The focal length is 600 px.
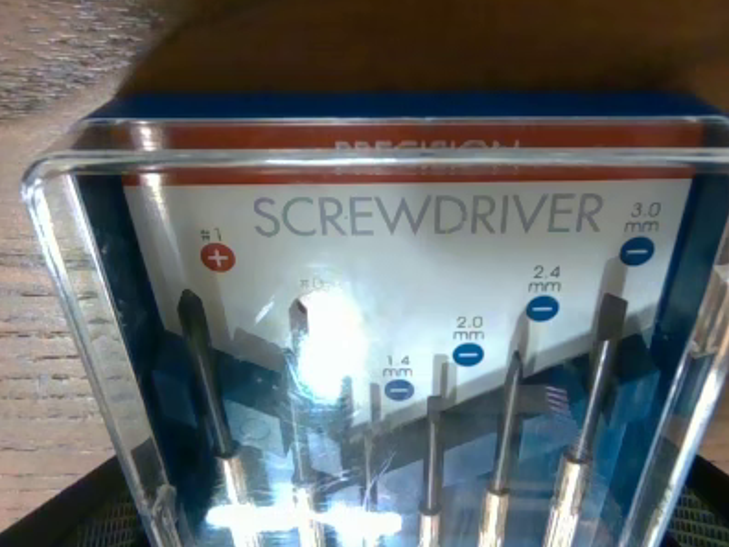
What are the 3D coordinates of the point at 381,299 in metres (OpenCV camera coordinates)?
(0.002, 0.003, 0.076)

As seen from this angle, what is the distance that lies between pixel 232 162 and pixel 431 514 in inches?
2.46

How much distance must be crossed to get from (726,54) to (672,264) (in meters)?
0.025

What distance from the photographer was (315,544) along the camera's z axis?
97mm

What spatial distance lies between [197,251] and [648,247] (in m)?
0.054

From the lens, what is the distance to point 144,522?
82 millimetres

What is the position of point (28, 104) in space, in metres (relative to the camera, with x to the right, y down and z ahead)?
(-0.037, -0.019, 0.068)

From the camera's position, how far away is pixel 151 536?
84 mm

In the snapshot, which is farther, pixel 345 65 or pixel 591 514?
pixel 591 514

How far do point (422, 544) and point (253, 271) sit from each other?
5.4 cm

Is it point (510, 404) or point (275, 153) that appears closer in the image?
point (275, 153)

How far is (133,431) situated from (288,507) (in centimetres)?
2.9

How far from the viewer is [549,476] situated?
3.50 inches

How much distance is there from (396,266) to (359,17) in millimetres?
29

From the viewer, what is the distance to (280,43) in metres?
0.063

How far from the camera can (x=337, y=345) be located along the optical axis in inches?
3.14

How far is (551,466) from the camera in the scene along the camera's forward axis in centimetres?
8.8

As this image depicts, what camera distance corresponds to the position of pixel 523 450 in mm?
86

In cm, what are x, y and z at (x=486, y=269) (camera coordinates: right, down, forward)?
(1.5, 0.0, 7.3)

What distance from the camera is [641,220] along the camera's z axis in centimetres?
6.9
